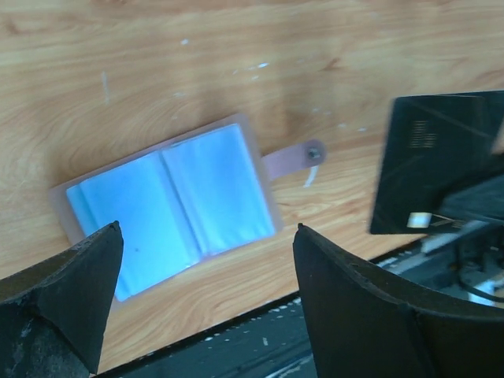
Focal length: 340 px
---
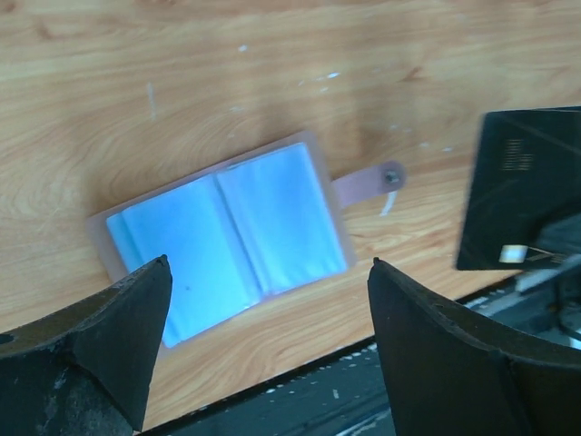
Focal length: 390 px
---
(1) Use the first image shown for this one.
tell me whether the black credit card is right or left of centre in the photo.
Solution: right
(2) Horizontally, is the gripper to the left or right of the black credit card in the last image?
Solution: left
